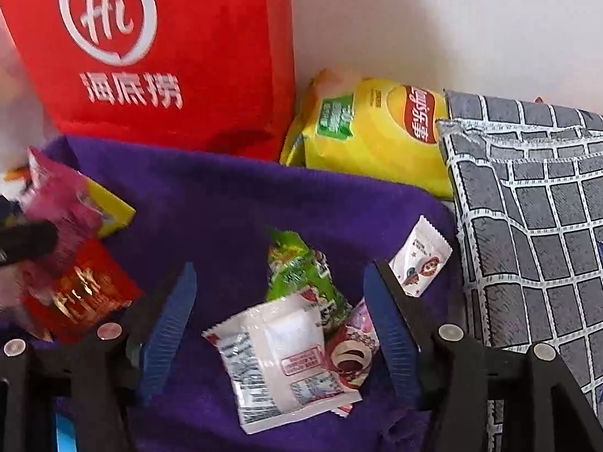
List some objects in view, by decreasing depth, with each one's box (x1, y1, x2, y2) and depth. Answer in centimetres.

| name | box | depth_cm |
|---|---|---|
| yellow chip bag | [280, 69, 453, 199] | 26.0 |
| yellow chip bag | [86, 177, 136, 239] | 24.7 |
| red snack packet | [23, 239, 142, 343] | 19.0 |
| white snack packet | [390, 215, 452, 297] | 17.7 |
| green candy packet | [265, 229, 352, 334] | 17.2 |
| white candy wrapper | [203, 287, 361, 434] | 15.8 |

